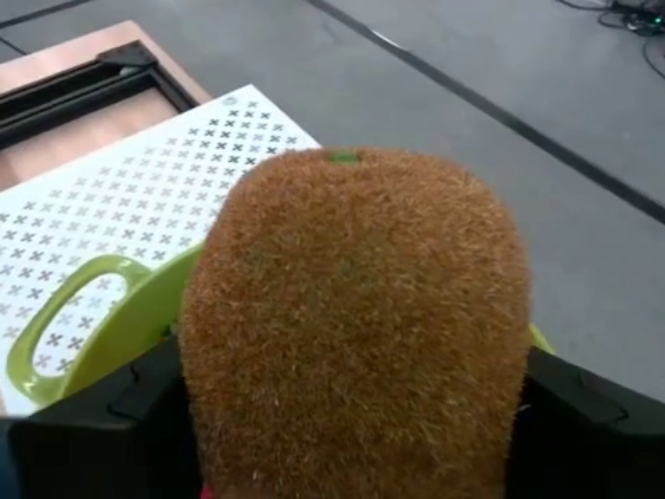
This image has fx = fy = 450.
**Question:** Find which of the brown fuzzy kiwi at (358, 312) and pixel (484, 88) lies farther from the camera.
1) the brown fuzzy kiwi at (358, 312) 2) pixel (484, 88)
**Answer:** 2)

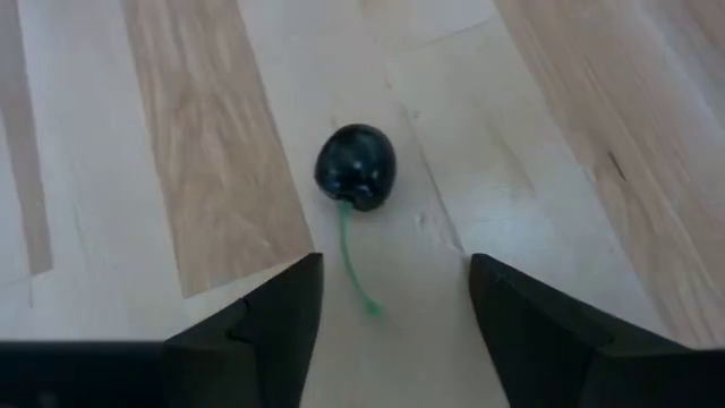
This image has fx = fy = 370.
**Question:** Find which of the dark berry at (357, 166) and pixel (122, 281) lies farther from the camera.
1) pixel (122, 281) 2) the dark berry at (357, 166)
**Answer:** 1)

